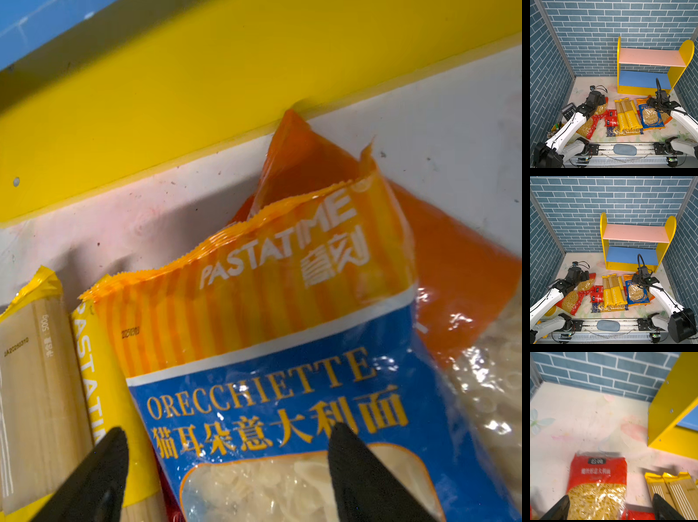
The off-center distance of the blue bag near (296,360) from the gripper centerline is 0.031 m to the right.
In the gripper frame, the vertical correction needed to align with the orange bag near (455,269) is 0.022 m up.
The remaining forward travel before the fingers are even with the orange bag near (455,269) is 0.069 m.
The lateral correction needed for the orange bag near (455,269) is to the right.
